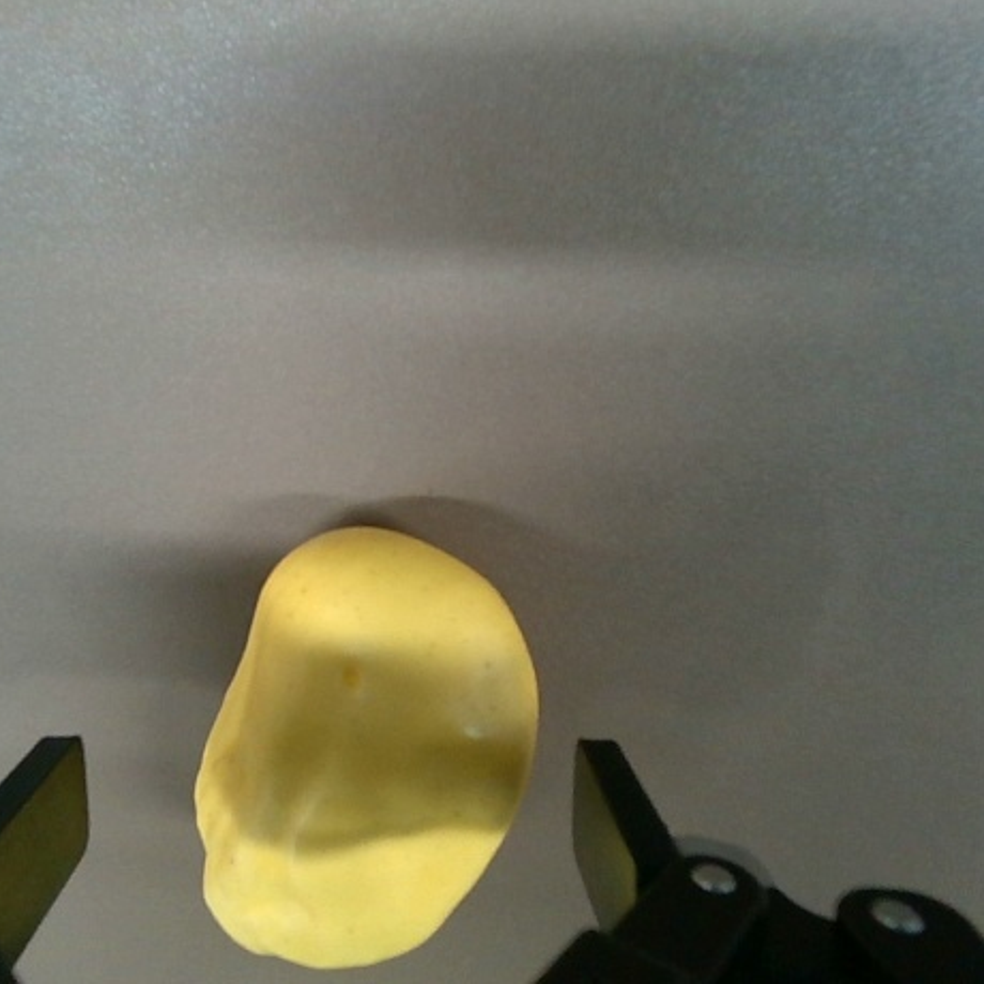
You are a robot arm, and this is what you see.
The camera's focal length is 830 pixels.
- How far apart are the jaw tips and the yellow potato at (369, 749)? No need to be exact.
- Something like 0.03 metres.
